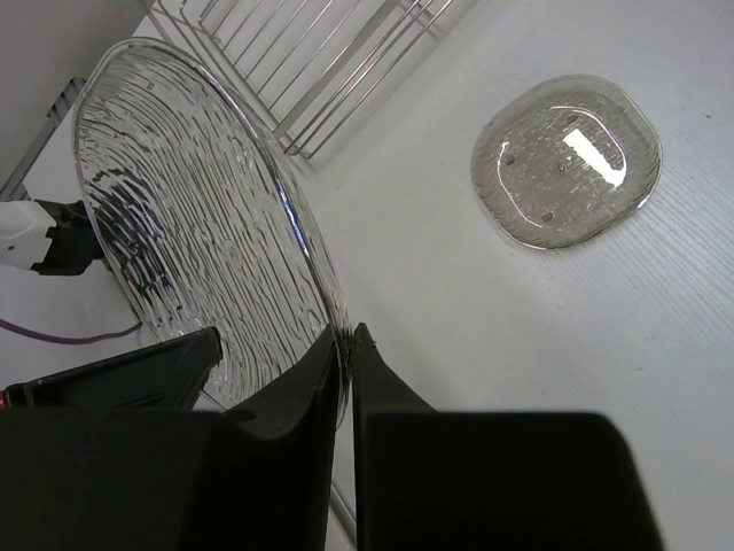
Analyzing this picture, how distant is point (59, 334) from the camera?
0.72 m

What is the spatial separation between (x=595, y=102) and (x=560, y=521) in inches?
17.64

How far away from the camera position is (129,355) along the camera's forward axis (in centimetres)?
21.2

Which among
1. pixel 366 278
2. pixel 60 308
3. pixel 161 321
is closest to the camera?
pixel 161 321

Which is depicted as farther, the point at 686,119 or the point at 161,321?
the point at 686,119

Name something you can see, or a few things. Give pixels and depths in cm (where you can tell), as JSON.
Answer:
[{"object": "disc", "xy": [188, 211], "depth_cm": 20.1}, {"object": "small clear dish", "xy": [568, 155]}]

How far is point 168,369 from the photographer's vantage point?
0.692 feet

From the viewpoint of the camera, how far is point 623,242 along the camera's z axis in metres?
0.38

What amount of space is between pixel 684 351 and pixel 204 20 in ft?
2.25

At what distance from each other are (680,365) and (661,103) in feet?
0.71

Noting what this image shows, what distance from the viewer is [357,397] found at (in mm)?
88

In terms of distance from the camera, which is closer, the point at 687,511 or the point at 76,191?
the point at 687,511

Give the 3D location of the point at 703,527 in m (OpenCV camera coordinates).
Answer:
(0.260, 0.189, 0.344)

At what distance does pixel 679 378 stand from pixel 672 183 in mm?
159

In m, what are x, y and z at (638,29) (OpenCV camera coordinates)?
(0.235, -0.219, 0.384)

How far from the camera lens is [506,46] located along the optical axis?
434 millimetres

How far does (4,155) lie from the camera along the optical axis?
0.78 meters

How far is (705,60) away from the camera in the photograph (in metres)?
0.36
